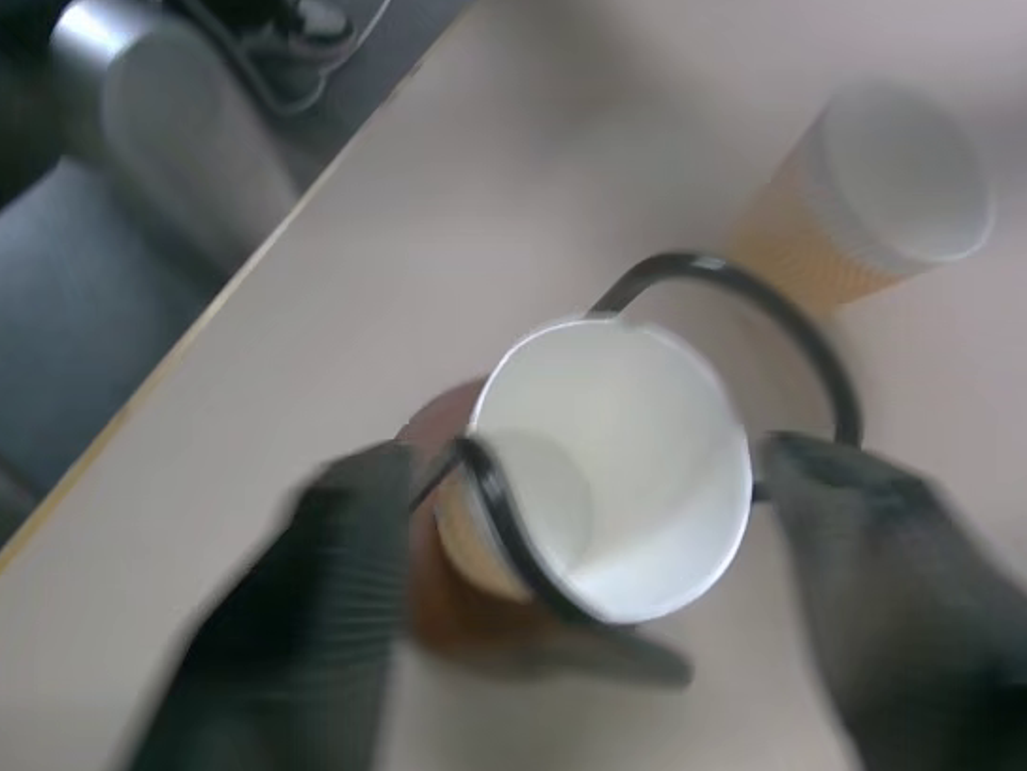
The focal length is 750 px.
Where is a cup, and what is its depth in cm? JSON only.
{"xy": [862, 206], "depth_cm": 24.5}
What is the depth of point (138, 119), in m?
0.372
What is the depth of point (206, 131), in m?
0.405
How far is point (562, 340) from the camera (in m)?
0.178
